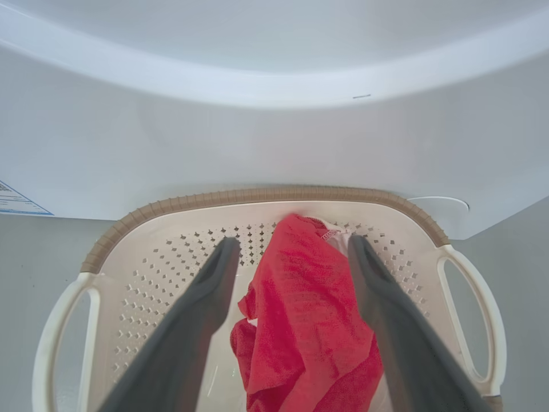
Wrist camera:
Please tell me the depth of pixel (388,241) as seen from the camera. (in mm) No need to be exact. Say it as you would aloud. two hundred forty-one millimetres
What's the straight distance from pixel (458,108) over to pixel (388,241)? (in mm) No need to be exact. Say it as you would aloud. one hundred twenty-two millimetres
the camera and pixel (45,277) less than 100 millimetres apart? nope
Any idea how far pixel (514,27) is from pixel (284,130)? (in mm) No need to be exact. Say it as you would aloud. one hundred thirty-six millimetres
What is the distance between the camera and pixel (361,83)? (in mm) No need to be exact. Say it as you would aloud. one hundred sixty-one millimetres
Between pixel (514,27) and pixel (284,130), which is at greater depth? pixel (284,130)
